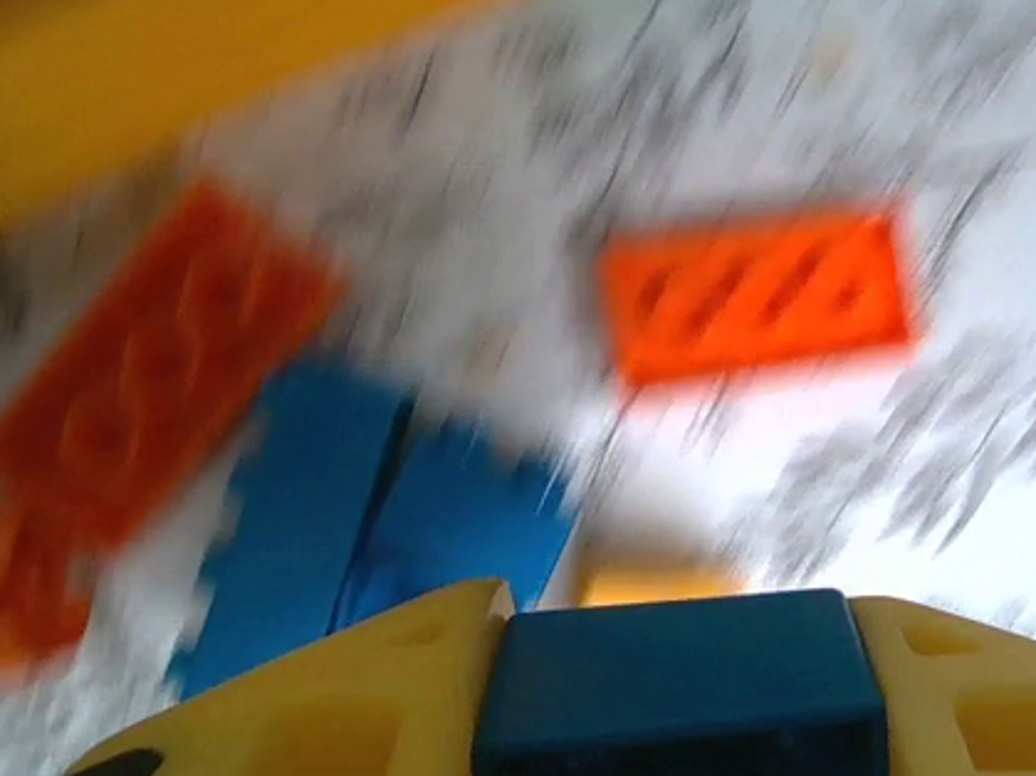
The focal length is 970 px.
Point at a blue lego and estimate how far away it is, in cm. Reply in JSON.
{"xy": [683, 735], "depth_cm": 6.6}
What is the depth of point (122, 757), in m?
0.063
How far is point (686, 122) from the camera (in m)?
0.209
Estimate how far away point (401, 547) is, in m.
0.164
